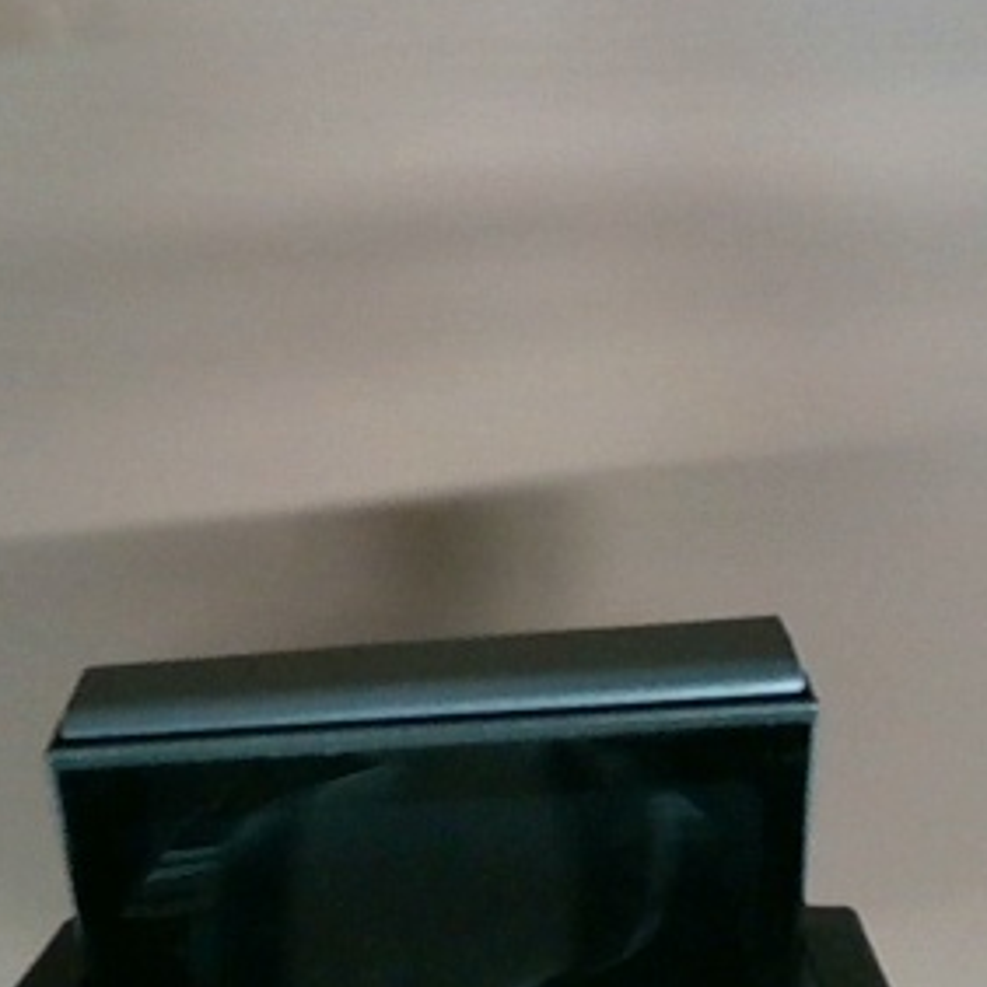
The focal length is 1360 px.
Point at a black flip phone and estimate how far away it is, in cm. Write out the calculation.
Location: (442, 911)
Edges: (85, 945), (792, 945)
Size in pixels = 792 - 85 = 707 px
Physical size: about 7.0 cm
Depth = focal length * physical size / size in pixels = 1360 * 7.0 / 707 = 13.5 cm
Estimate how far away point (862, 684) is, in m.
0.211
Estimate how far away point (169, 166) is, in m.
0.162
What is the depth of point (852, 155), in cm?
17.8
